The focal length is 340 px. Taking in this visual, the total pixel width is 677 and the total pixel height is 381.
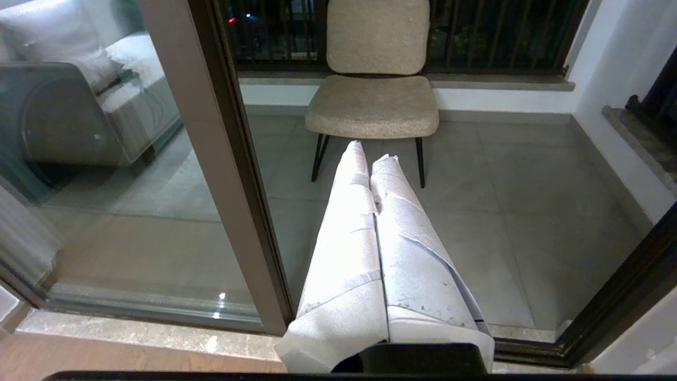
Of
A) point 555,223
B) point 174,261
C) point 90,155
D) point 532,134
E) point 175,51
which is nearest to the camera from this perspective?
point 175,51

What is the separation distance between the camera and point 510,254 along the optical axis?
4.543 feet

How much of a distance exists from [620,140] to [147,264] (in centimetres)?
203.8

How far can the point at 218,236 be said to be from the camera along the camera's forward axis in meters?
0.841

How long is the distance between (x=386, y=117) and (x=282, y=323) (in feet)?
3.138

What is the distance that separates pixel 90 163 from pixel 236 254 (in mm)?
373

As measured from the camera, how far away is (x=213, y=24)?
20.50 inches

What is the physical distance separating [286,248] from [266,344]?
44.2 cm

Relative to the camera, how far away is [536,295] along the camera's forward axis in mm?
1245

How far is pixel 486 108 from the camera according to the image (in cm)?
208.2

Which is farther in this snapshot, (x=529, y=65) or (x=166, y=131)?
(x=529, y=65)

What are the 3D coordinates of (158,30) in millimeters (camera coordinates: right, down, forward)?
(-256, -240, 486)

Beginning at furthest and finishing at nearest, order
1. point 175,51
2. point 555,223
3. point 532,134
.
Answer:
point 532,134 > point 555,223 > point 175,51

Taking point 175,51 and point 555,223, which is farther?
point 555,223

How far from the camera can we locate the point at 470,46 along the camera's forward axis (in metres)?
1.932

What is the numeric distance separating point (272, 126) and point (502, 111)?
1.435 m

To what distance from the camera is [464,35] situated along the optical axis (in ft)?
6.232

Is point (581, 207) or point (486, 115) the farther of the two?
point (486, 115)

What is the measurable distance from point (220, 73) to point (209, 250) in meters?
0.503

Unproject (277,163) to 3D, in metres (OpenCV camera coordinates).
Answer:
(-0.332, -0.190, 1.924)

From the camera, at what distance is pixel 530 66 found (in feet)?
6.401

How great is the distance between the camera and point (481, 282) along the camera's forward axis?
1.305 m

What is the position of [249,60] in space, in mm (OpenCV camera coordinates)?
(-565, -881, 2197)
